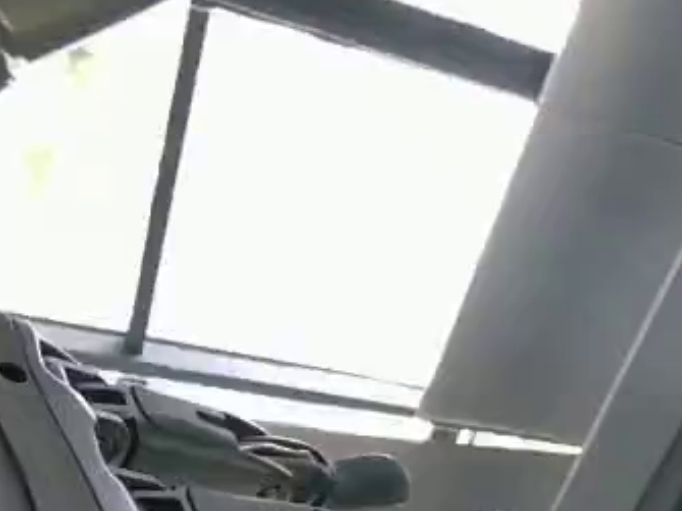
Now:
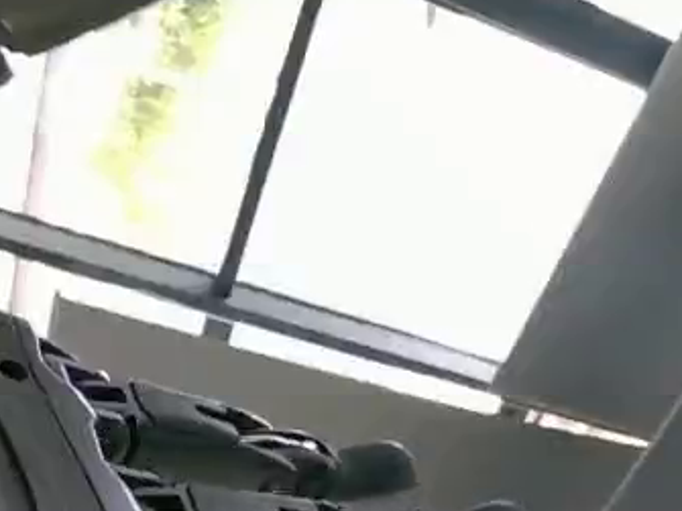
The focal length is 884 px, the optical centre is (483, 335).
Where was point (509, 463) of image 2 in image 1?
[448, 484]
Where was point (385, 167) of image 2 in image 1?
[287, 205]
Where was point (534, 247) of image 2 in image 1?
[445, 268]
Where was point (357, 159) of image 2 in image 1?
[257, 200]
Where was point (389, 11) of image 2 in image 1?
[272, 49]
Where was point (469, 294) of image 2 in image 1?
[386, 321]
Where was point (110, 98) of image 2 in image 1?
out of view
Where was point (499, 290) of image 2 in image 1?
[416, 314]
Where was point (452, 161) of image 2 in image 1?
[354, 192]
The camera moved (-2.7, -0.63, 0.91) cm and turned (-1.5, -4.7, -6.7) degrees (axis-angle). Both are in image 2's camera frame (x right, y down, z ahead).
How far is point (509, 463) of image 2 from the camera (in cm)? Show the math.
In image 1: (448, 484)
Lens distortion: small
Without the rotation = (448, 484) rotated by (1.5, 4.7, 6.7) degrees = (505, 459)
Parallax in x = 505 - 509 = -4 px, too small to triangulate
Estimated depth ≈ 373.8 cm
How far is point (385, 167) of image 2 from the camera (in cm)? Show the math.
In image 1: (287, 205)
Lens distortion: small
Without the rotation = (287, 205) rotated by (1.5, 4.7, 6.7) degrees = (379, 166)
Parallax in x = 379 - 385 = -6 px, too small to triangulate
Estimated depth ≈ 319.6 cm
